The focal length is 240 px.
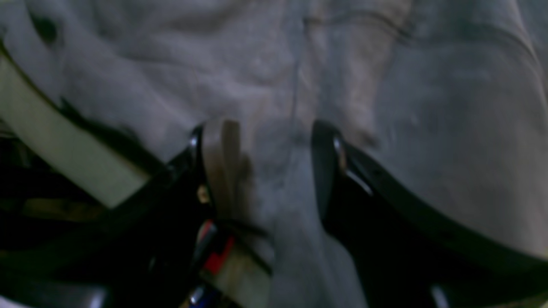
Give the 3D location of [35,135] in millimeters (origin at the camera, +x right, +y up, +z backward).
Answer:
(-186, 14, -180)

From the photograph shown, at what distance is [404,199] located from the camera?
2.60 inches

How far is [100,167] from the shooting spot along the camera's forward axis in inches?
6.40

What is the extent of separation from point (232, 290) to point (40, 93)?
0.681ft

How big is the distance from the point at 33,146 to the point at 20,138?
1.9cm

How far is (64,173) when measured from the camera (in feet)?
0.556

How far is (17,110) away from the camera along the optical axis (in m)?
0.187

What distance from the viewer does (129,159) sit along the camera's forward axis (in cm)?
15.7

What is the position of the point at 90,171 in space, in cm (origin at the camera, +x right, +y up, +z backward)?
(-12.9, -1.2, -16.4)

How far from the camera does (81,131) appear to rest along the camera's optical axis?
170 mm

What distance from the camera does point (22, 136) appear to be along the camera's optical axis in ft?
0.603

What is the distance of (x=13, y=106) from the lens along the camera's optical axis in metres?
0.189

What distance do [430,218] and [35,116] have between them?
0.859 ft

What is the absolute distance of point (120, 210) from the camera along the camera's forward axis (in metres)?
0.065

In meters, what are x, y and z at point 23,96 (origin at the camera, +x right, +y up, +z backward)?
(-0.203, 0.047, -0.187)

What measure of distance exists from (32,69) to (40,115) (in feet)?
0.119
